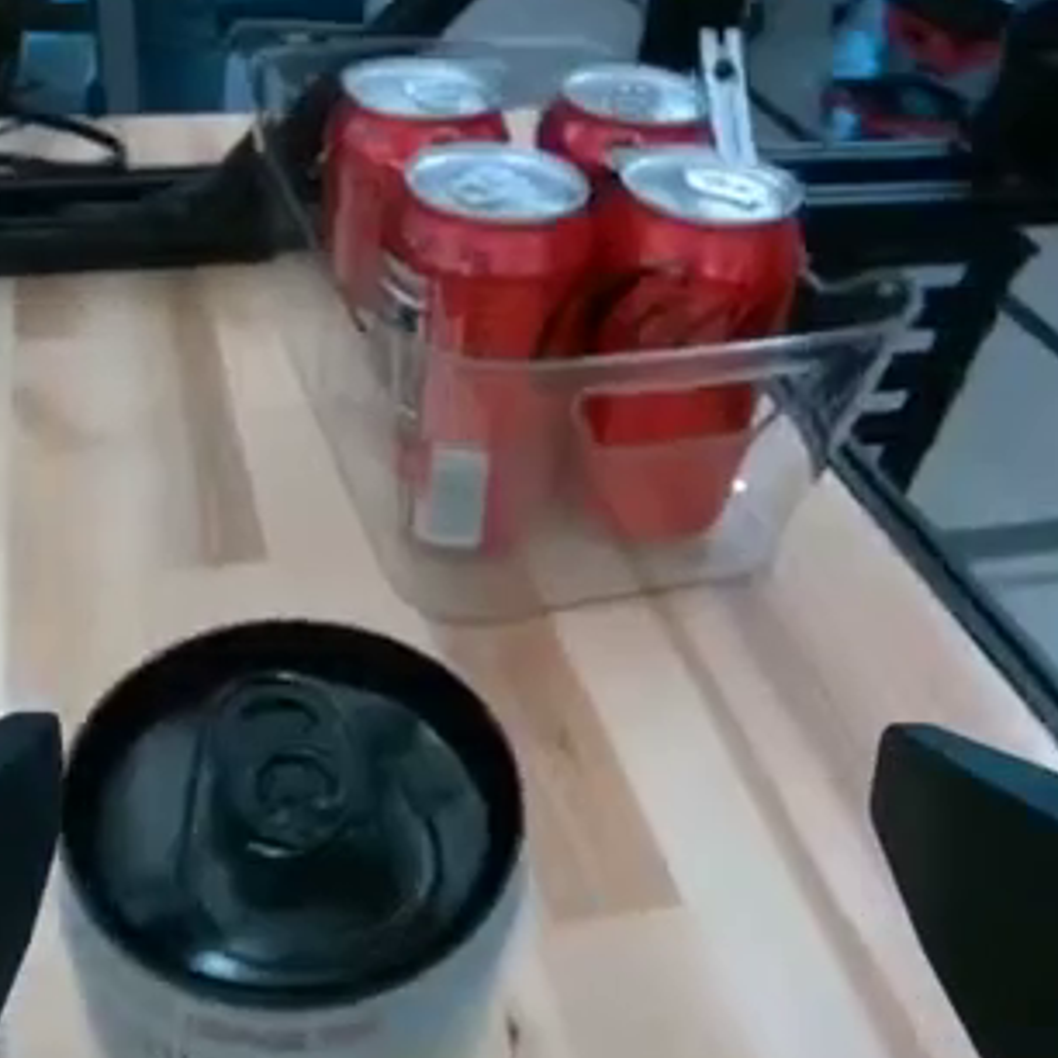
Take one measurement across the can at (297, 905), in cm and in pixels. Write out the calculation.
Actual size ≈ 5.3 cm
Endpoints: (63, 905), (523, 905)
Size in the image = 523 - 63 = 460 px
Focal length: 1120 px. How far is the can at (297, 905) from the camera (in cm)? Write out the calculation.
Depth = focal length · actual size / size in the image = 1120 · 5.3 / 460 = 12.9 cm
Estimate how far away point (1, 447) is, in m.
0.430
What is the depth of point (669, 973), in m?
0.287
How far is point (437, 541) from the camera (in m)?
0.368
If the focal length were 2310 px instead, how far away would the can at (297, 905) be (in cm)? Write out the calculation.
Depth = focal length · actual size / size in the image = 2310 · 5.3 / 460 = 26.6 cm
